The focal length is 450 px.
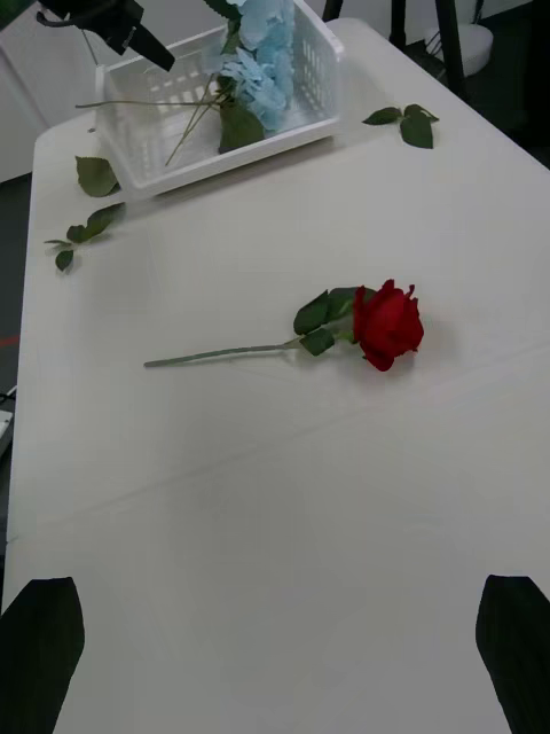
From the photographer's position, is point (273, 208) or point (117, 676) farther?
point (273, 208)

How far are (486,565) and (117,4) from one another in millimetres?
757

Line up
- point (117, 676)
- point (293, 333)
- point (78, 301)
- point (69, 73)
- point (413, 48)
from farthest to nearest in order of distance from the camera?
point (413, 48) > point (69, 73) > point (78, 301) > point (293, 333) > point (117, 676)

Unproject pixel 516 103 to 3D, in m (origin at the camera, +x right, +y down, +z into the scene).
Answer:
(1.089, -1.169, 1.964)

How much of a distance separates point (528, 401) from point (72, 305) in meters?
0.561

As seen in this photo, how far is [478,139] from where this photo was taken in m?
0.630

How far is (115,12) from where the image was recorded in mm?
577

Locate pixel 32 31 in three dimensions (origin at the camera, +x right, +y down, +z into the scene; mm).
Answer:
(-959, -1367, 1808)

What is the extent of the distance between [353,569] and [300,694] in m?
0.096

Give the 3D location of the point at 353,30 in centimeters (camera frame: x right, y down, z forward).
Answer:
(17.1, -68.5, 90.1)

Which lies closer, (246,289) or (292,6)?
(246,289)

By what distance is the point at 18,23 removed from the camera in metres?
1.780

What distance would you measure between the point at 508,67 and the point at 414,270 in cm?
230.5

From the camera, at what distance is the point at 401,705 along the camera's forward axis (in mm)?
311

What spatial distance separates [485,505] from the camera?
14.56 inches

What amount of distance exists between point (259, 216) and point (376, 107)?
0.298 metres

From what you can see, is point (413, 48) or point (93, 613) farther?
point (413, 48)

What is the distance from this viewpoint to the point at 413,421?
0.423 m

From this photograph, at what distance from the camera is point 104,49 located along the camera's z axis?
1916 millimetres

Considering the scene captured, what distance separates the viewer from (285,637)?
349mm

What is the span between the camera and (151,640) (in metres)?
0.367

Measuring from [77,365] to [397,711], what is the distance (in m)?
0.474

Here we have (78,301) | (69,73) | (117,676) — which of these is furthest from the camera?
(69,73)
